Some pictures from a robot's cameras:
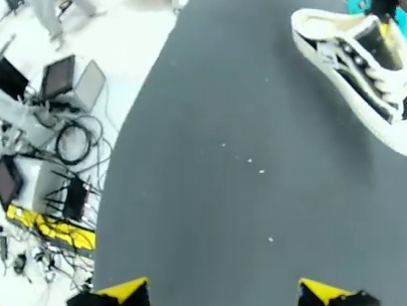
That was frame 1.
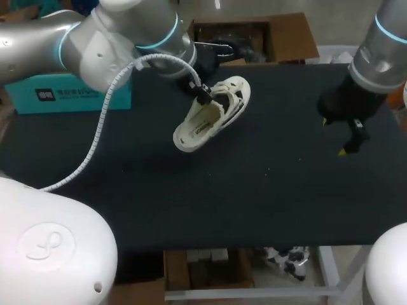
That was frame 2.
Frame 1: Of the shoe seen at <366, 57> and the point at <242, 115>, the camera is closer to the shoe seen at <366, 57>.
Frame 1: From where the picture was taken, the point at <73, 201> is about 898 millimeters away.
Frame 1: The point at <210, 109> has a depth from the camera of 318 millimeters.
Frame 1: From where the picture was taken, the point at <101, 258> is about 248 millimeters away.
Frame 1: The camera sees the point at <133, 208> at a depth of 270 millimeters.
